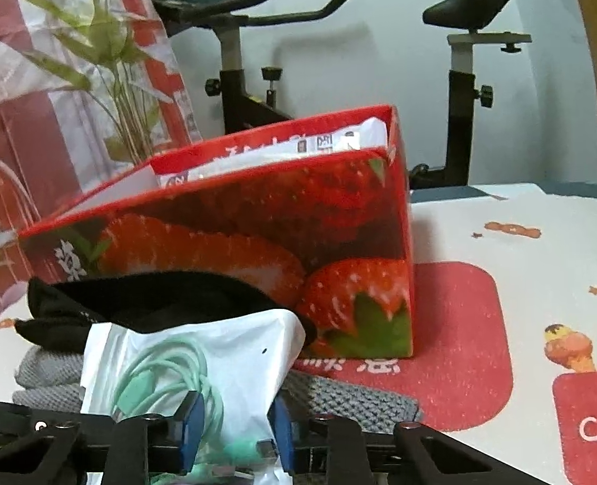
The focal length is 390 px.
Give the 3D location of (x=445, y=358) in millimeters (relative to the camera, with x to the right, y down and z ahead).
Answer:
(93, 67, 224)

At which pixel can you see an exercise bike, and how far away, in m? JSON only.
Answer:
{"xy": [232, 50], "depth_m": 0.957}

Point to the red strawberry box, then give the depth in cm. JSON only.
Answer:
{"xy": [256, 212], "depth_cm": 21.4}

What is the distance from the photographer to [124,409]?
15.8 cm

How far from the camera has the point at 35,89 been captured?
546 mm

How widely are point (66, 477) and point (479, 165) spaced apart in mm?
1271

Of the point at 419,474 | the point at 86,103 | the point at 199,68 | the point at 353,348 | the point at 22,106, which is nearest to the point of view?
the point at 419,474

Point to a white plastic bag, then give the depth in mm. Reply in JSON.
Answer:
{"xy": [234, 343], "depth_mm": 166}

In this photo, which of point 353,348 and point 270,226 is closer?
point 270,226

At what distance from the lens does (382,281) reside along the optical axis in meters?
0.214

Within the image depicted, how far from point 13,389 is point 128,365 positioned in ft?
0.764

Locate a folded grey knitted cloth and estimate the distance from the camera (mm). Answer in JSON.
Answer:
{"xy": [351, 402], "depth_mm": 164}

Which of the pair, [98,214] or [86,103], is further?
[86,103]

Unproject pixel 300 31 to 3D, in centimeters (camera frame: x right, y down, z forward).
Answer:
(2.9, -68.1, 114.0)

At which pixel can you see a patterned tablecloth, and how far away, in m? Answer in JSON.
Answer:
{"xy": [573, 253], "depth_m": 0.291}

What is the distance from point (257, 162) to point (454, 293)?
0.738 ft

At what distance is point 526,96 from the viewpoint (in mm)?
983

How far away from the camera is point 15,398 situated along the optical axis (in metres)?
0.235

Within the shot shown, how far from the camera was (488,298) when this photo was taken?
27.0 centimetres

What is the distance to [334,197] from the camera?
20.0cm

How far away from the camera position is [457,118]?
2.766 ft

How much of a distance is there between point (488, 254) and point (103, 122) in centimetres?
70.7
